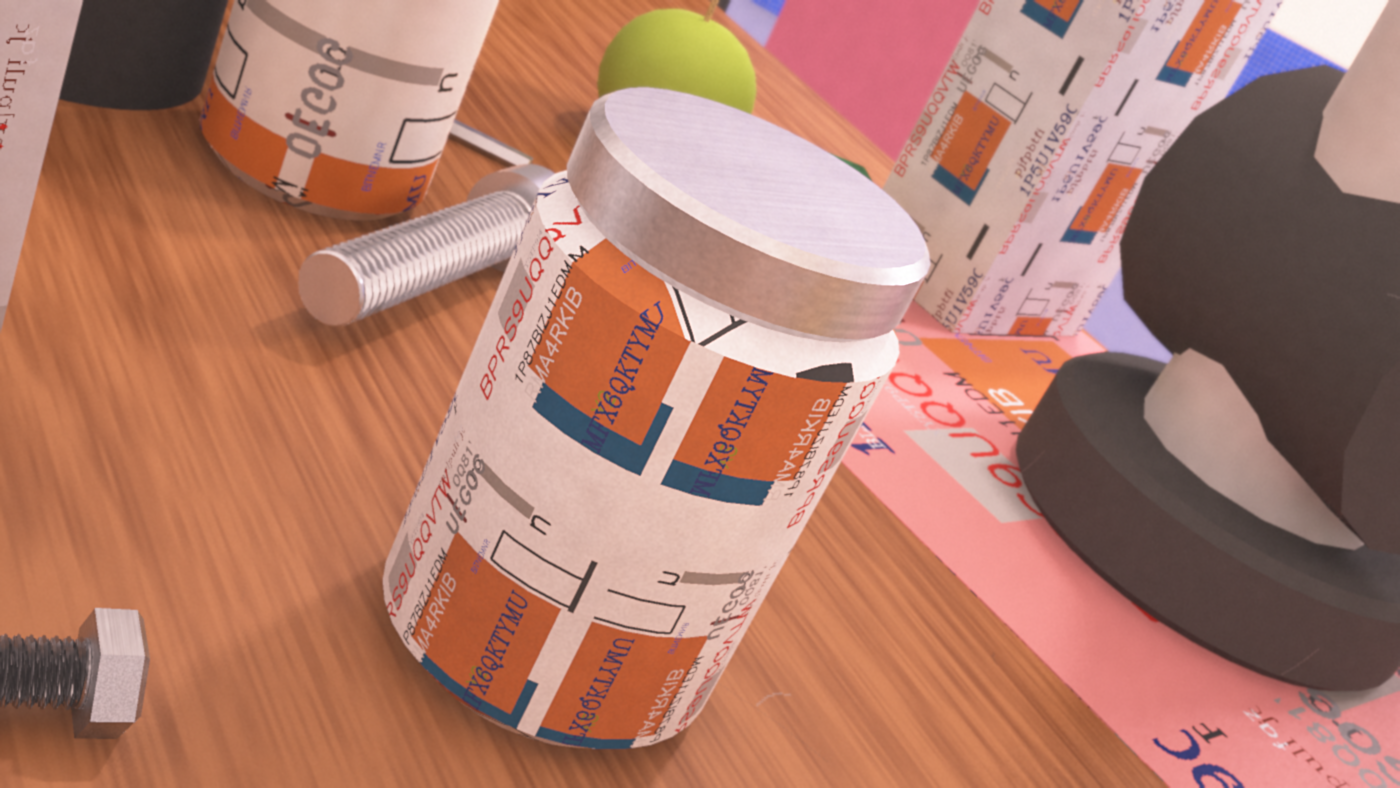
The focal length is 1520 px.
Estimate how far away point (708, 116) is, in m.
0.28
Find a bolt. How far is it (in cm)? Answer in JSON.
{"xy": [421, 250], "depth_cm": 39.8}
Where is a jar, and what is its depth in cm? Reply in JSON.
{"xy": [648, 419], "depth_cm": 25.4}
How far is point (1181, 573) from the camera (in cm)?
43.8
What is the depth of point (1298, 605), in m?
0.43
